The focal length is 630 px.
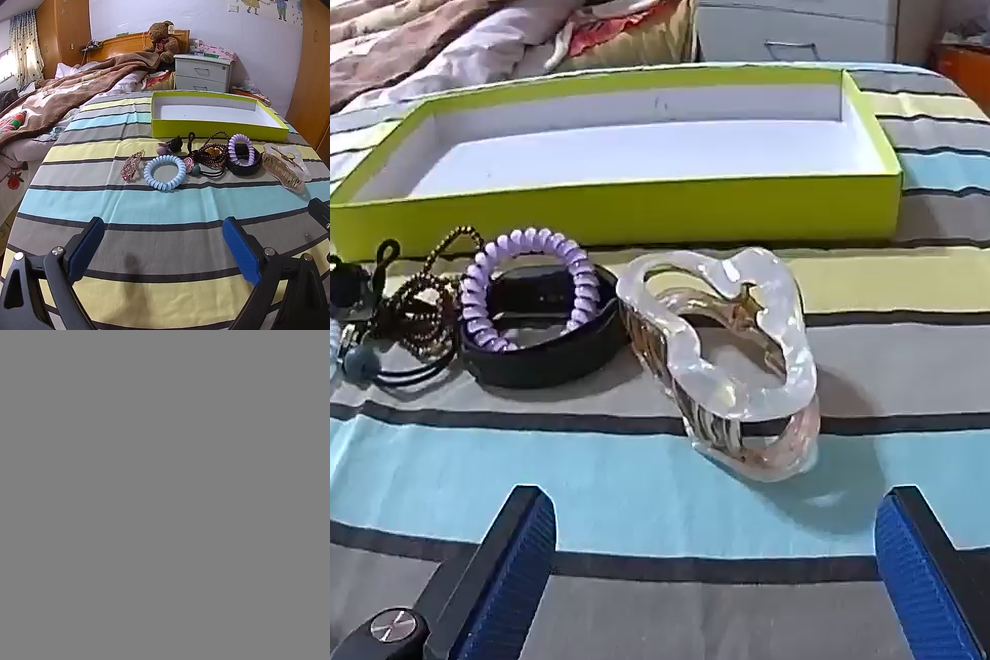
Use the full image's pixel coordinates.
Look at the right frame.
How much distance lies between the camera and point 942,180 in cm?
30.9

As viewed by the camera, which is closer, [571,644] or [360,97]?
[571,644]

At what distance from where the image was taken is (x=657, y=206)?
0.27 m

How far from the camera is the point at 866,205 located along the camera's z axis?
25.8 cm

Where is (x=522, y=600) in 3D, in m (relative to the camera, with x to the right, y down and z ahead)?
(-0.023, 0.044, 0.095)

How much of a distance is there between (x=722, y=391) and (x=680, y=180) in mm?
123

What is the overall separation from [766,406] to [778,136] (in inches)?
9.60

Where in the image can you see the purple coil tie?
[530,282]

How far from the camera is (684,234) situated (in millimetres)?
275

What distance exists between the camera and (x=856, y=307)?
0.24 m

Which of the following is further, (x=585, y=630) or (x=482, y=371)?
(x=482, y=371)

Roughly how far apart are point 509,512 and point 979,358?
0.18 metres

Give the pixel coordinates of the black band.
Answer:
[540, 349]

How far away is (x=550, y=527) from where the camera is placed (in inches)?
4.43

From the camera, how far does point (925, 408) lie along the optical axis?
0.19m

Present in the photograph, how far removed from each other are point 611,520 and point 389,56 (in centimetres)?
101.8

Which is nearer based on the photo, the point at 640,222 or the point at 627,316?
the point at 627,316

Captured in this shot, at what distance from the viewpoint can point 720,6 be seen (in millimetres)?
1064

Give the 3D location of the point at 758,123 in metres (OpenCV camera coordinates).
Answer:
(0.060, -0.129, 0.375)
